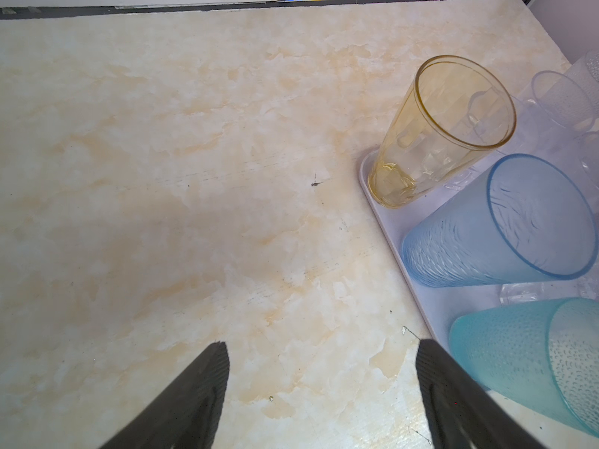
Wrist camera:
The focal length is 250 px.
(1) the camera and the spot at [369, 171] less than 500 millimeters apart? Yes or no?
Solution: Yes.
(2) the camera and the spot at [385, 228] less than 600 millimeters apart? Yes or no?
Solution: Yes.
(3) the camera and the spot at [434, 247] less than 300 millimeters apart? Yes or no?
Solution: Yes.
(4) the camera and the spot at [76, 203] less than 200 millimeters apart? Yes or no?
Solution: No.
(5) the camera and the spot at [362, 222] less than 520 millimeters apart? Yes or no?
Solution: Yes.
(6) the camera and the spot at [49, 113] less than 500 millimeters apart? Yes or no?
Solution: Yes.
